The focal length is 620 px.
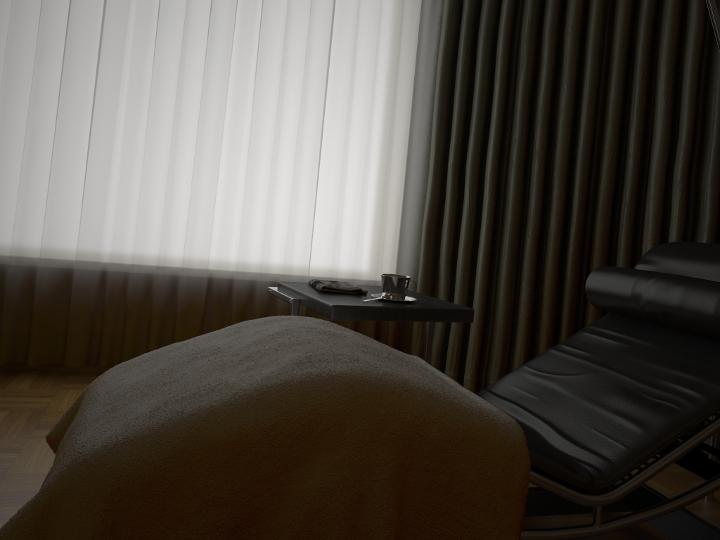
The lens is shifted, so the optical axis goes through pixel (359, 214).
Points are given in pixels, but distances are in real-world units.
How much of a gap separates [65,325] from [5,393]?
383 mm

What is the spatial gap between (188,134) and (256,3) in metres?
0.67

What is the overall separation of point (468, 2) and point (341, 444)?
93.2 inches

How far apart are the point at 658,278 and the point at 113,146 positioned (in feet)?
7.06

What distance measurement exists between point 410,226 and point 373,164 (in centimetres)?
35

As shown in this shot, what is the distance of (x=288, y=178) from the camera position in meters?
2.88

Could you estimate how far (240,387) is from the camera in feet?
3.44

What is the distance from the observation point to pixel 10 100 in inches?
99.5

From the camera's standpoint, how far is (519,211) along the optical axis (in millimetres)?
2732

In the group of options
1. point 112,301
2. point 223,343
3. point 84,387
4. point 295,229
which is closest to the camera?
point 223,343

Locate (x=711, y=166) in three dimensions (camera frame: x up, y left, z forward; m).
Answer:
(0.18, -1.36, 2.40)

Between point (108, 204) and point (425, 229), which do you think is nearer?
point (108, 204)

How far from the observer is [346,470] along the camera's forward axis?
1015 mm

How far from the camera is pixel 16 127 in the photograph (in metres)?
2.55

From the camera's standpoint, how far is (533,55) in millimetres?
2750

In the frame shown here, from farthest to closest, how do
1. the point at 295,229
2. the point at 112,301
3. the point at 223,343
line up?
the point at 295,229 → the point at 112,301 → the point at 223,343

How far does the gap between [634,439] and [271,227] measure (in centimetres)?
187

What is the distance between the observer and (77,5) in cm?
259

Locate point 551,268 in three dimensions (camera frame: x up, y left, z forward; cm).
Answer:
(-23, -82, 267)

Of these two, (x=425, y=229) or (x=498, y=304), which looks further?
(x=425, y=229)

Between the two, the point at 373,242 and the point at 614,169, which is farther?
the point at 373,242

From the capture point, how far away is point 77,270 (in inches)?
102

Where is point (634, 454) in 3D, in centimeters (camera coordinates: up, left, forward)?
(-48, -55, 124)
